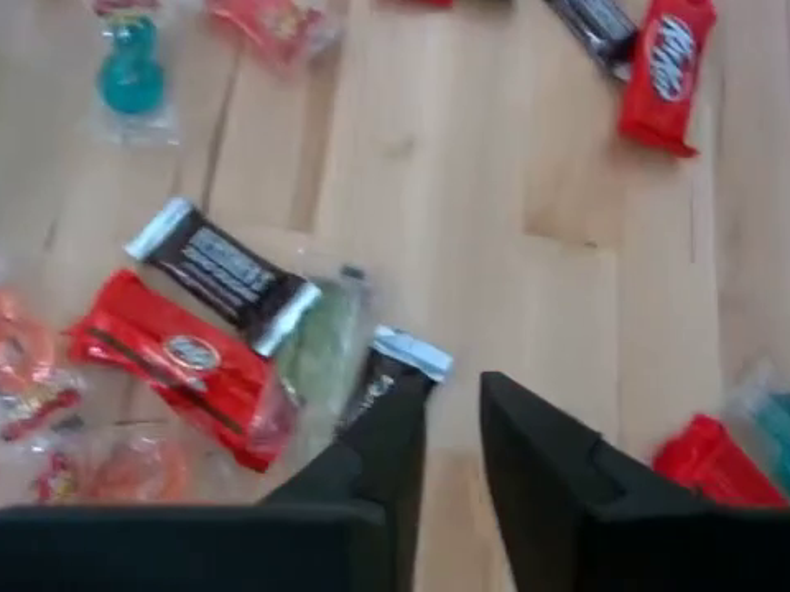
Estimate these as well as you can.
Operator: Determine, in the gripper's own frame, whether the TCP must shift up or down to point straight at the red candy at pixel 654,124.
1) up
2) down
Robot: 1
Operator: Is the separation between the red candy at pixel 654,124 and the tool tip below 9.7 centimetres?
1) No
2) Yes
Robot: 1
